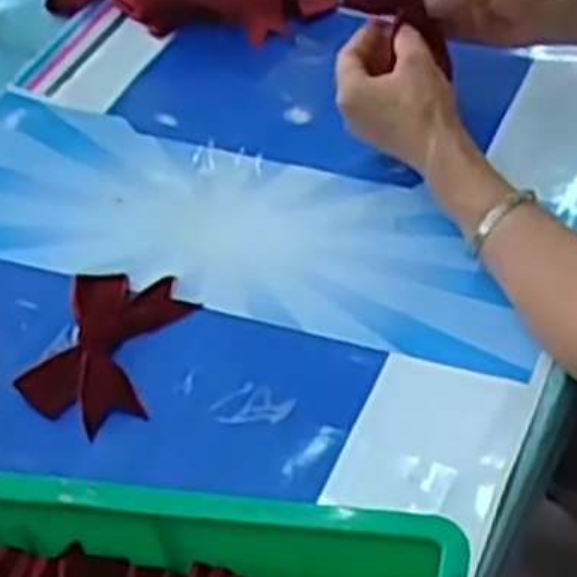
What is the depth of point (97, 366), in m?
0.786
